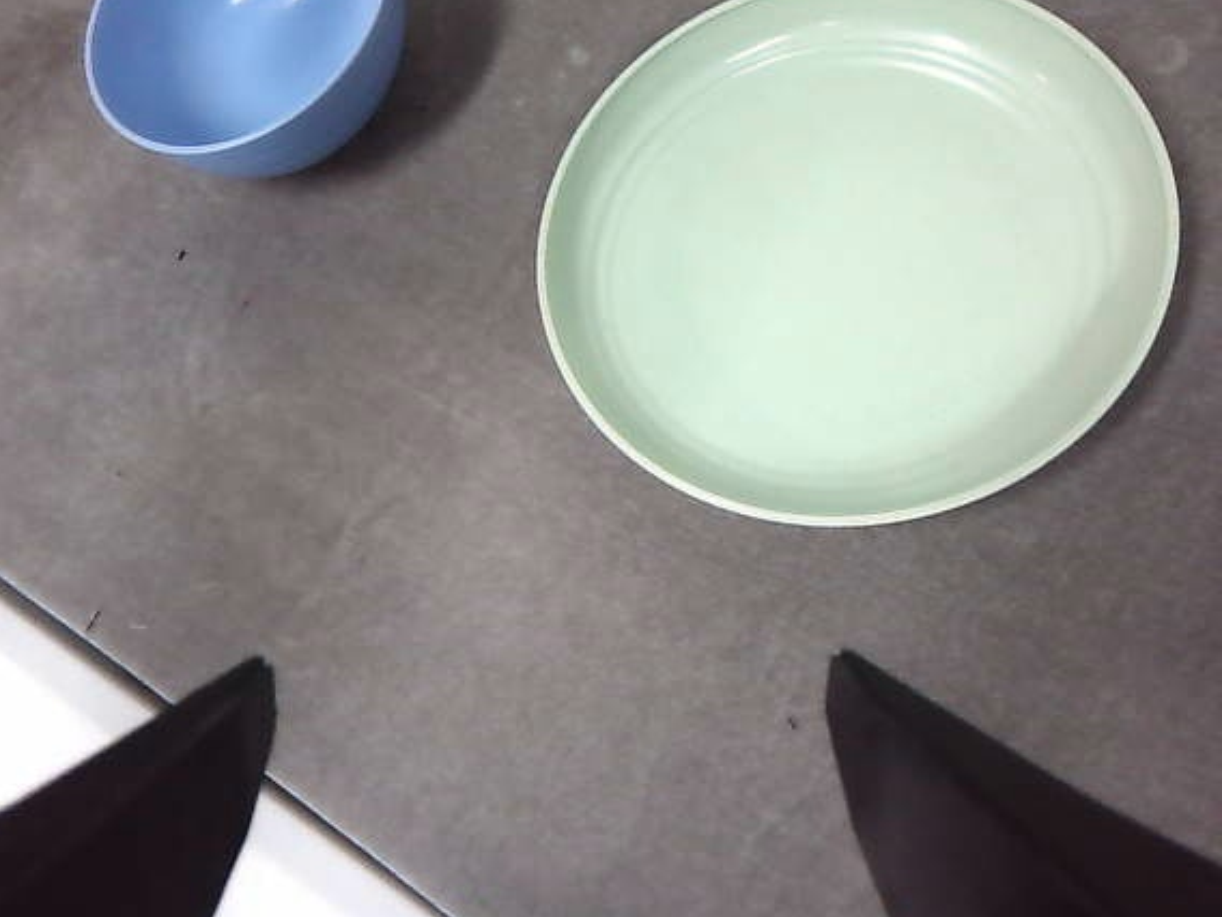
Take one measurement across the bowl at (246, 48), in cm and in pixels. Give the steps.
Physical span: about 12.8 cm
Edges: (82, 59), (399, 59)
Span in pixels = 399 - 82 = 317 px
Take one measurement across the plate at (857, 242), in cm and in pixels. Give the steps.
Physical span: about 20.1 cm
Edges: (538, 247), (1177, 247)
Span in pixels = 1177 - 538 = 639 px
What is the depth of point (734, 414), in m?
0.33
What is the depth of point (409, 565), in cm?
35.2
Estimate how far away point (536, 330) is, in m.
0.37
